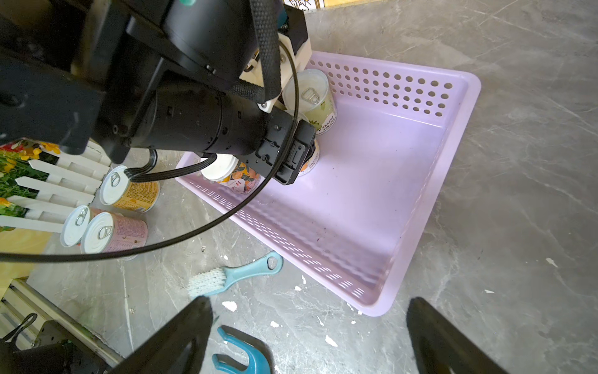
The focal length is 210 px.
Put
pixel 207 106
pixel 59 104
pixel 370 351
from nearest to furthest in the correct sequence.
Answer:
1. pixel 59 104
2. pixel 207 106
3. pixel 370 351

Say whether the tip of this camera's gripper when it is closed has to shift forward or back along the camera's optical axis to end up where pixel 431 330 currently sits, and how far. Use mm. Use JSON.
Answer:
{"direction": "back", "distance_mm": 19}

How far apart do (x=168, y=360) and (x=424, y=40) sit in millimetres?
480

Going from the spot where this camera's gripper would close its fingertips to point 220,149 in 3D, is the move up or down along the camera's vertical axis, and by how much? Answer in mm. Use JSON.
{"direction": "up", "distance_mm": 81}

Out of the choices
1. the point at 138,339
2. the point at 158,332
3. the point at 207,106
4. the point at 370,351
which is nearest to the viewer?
the point at 158,332

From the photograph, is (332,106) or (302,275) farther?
(332,106)

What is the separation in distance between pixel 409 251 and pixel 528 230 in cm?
16.1

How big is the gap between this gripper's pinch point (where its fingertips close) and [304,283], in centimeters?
21.1

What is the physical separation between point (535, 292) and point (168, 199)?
22.18 inches

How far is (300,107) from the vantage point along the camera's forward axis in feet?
1.04

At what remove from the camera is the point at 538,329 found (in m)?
0.21

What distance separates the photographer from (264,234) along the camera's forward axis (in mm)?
252

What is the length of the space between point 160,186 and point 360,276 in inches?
17.14

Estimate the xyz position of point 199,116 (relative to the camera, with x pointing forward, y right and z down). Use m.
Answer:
(0.144, -0.071, -0.046)

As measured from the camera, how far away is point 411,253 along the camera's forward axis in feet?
0.62

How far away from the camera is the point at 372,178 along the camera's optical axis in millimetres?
308

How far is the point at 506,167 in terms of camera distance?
260 millimetres

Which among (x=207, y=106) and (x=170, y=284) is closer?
(x=207, y=106)

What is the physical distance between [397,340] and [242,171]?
29.0cm

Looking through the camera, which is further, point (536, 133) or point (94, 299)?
point (94, 299)

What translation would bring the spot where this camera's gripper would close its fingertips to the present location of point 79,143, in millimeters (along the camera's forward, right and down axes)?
(10, -113, -72)

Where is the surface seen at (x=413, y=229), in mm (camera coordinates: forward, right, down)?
(196, 102, 36)

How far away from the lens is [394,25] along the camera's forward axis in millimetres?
391

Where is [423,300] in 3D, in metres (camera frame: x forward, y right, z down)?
(0.087, 0.049, 0.044)

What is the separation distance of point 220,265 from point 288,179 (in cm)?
20.7

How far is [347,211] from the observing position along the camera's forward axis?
0.30m

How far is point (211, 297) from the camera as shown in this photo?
33.0 cm
